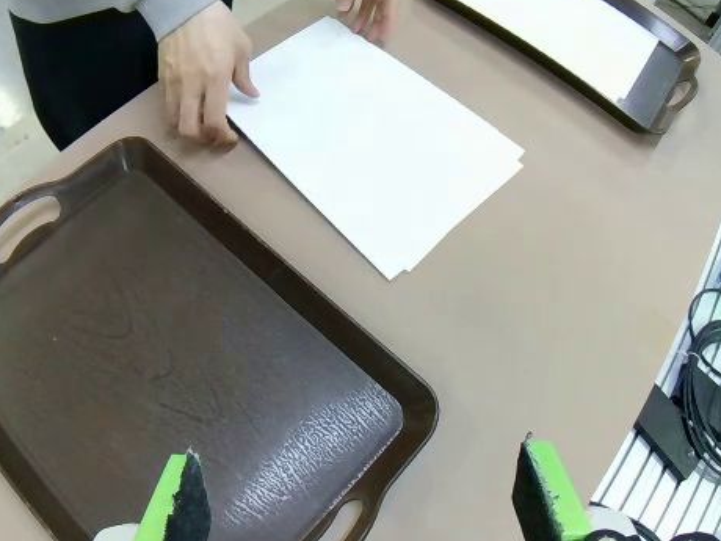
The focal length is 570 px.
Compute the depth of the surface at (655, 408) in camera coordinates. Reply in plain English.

Roughly 62.5 centimeters from the viewpoint.

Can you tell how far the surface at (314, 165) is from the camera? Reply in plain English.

The camera is 55.0 centimeters from the surface at (314, 165).

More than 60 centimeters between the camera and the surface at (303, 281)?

No.

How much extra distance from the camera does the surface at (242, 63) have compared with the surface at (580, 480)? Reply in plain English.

7.4 centimeters, approximately.

